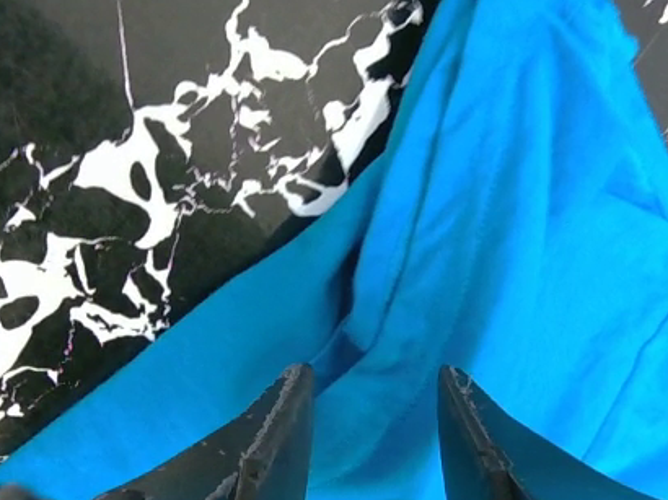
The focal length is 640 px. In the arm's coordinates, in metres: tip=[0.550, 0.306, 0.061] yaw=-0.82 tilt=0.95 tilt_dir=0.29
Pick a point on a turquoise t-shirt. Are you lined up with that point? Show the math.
Turquoise t-shirt: pixel (523, 225)
Going straight down, the gripper lands at: (310, 361)
Offset right in the image ≈ 0.055 m
Offset up in the image ≈ 0.038 m
Image right, in the arm's axes = (cos(yaw), sin(yaw)) = (cos(-0.82), sin(-0.82)) = (0.682, -0.731)
Image up, in the arm's axes = (-sin(yaw), cos(yaw)) = (0.731, 0.682)
Move = offset right × image right + offset up × image up = 0.055 × (0.682, -0.731) + 0.038 × (0.731, 0.682) = (0.065, -0.014) m
Target = tip + move = (0.550, 0.306) + (0.065, -0.014) = (0.615, 0.292) m
Distance to move = √(0.065² + (-0.014)²) = 0.066 m
Lined up (within 0.02 m)? 0.066 ≥ 0.02, so no
